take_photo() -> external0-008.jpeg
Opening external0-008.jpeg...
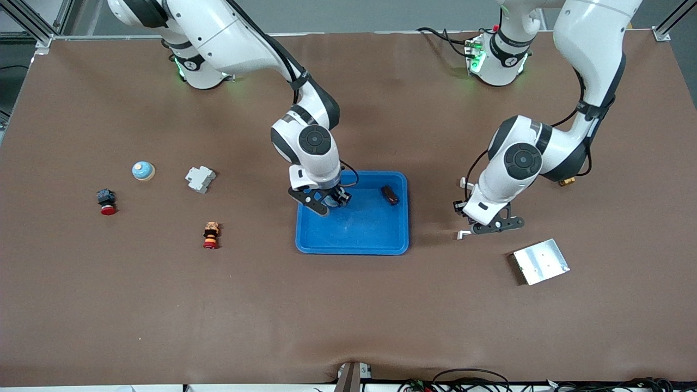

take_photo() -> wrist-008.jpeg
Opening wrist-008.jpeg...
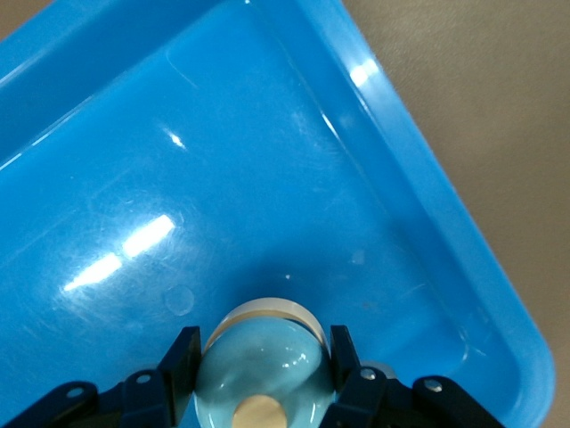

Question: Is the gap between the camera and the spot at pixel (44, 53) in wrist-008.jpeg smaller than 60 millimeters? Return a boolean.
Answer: false

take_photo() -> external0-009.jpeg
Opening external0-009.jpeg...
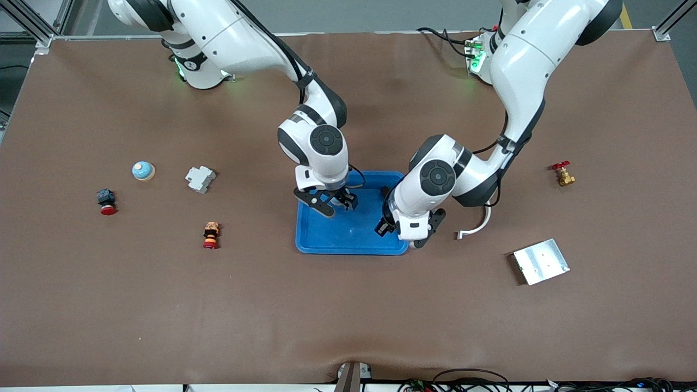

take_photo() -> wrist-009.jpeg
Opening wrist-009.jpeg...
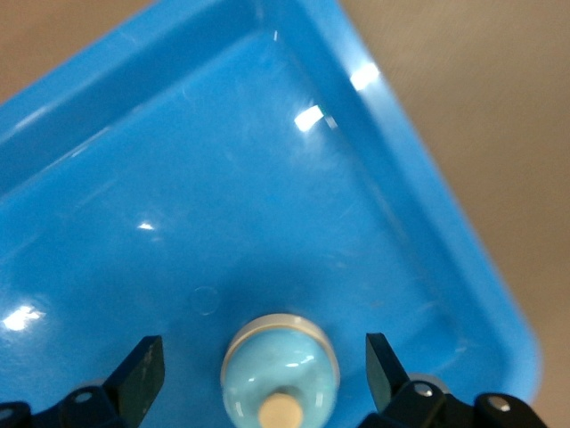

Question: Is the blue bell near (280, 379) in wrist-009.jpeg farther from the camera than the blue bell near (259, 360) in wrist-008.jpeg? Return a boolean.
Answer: true

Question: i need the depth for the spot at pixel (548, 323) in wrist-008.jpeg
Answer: 178 millimeters

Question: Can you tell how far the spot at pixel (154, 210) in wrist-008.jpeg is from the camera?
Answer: 176 millimeters

